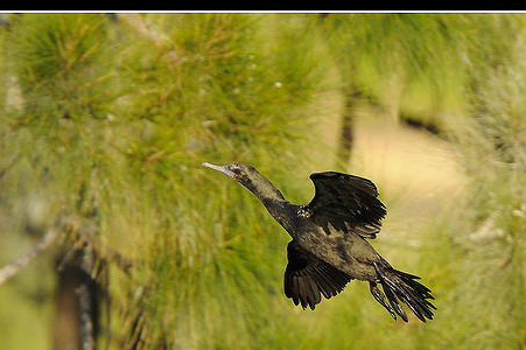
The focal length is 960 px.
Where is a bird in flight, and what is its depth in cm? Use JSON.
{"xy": [335, 242], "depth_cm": 206.7}
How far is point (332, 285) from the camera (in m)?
2.270
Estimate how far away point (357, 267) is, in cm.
205.9
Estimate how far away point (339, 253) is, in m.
2.073
